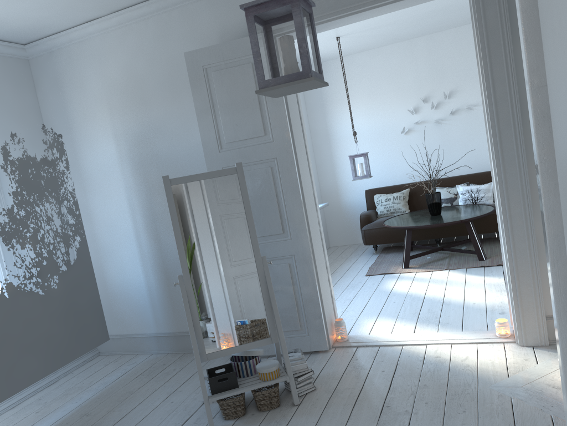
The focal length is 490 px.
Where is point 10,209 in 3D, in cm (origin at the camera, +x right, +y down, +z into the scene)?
(-188, -9, 338)

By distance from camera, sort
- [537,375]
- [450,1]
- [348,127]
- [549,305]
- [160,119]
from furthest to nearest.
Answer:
[348,127] → [450,1] → [160,119] → [549,305] → [537,375]

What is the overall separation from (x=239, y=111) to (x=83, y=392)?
95.9 inches

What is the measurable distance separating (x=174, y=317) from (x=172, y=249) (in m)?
0.60

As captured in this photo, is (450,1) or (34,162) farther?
(450,1)

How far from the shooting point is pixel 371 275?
5624 mm

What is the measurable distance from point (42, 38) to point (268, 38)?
3.15 meters

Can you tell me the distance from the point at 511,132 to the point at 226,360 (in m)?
2.62

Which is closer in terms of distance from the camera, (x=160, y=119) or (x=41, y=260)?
(x=41, y=260)

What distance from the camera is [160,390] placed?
11.6 ft

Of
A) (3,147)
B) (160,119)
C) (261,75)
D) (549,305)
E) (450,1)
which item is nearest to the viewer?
(261,75)

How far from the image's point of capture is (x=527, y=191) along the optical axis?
9.91 feet

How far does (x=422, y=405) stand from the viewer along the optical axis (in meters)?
2.70

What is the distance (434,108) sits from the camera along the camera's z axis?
6.87 m

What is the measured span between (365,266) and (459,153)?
2241 mm

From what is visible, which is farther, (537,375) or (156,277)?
(156,277)

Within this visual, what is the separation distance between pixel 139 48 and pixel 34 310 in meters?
2.13

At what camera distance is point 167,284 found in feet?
13.8

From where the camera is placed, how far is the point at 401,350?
11.4 feet

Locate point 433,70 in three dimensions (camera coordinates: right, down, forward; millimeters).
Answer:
(2082, -2108, 6826)

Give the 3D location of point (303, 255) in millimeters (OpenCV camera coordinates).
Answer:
(144, 248, 3591)

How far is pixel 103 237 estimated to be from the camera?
14.3 ft

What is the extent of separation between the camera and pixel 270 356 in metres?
3.80
